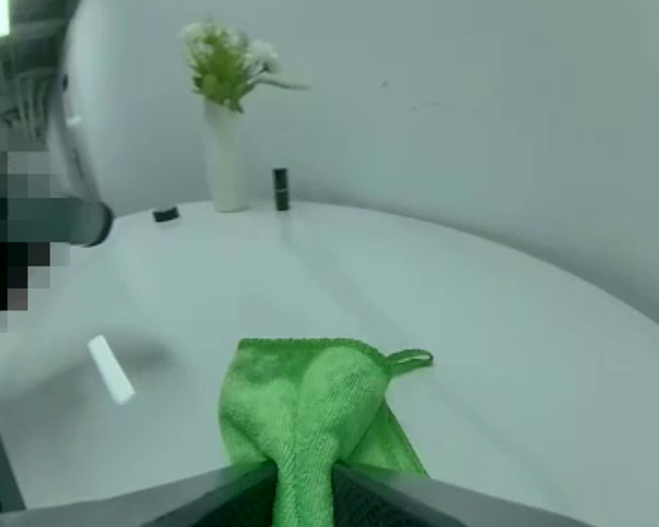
[request] I'm wondering how far point (x=104, y=196) is from the cloth located at (x=306, y=435).
[reply] Approximately 262.6 centimeters.
[request] what is distance of the cloth located at (x=306, y=435) to the camera
[reply] Its depth is about 9.4 centimeters.
[request] Tell me how far into the scene point (x=434, y=285) sits, measured from the camera.
[reply] 27.0 centimeters.
[request] Tell me the distance from the camera to point (x=419, y=422).
[reply] The depth is 13.2 centimeters.
[request] Say the depth of point (x=104, y=196).
[reply] 190.8 centimeters or so.
[request] Compute the depth of point (x=332, y=367) in camera coordinates.
[reply] Its depth is about 11.3 centimeters.
[request] between point (x=323, y=100) and point (x=515, y=343) which is further from camera
[reply] Point (x=323, y=100) lies farther out.
